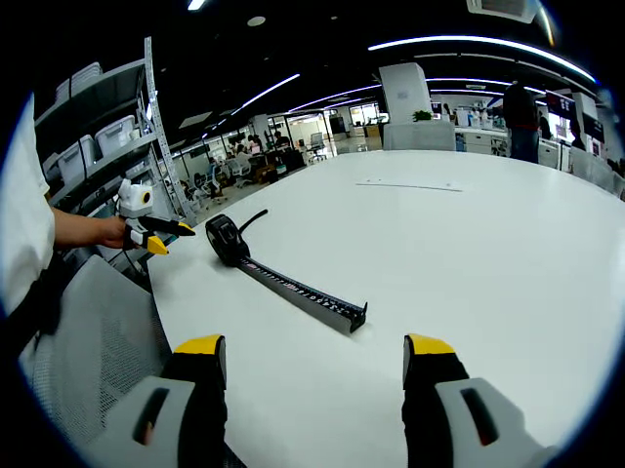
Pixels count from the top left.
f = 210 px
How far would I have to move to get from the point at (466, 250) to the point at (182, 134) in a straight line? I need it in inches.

263.1 inches

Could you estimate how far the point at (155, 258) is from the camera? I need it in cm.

49.9 centimeters

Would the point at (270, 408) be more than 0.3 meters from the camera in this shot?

no

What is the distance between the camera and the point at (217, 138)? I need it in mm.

5029 millimeters

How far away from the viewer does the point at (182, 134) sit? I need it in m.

4.469 meters

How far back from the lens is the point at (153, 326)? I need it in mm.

255 millimeters

